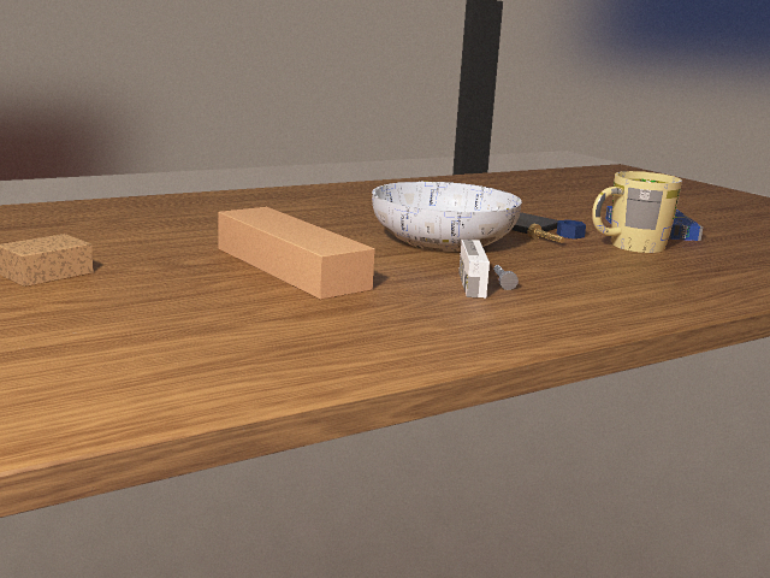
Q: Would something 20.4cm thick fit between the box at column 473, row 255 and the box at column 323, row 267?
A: no
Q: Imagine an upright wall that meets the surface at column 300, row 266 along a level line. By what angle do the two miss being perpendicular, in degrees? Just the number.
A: 90
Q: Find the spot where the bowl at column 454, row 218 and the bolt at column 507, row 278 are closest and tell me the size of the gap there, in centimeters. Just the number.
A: 6.6
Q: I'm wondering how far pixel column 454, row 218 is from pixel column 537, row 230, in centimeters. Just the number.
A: 17.5
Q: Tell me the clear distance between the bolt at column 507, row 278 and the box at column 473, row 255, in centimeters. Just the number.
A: 1.6
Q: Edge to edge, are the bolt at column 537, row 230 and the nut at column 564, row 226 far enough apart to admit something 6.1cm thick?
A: no
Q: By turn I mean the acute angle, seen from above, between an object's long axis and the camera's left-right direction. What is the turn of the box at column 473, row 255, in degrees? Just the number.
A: 89
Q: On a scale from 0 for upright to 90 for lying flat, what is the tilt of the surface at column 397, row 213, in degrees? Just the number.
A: 7
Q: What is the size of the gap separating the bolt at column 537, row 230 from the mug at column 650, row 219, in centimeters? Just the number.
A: 3.8
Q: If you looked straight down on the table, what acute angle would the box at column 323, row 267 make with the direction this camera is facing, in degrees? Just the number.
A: 39
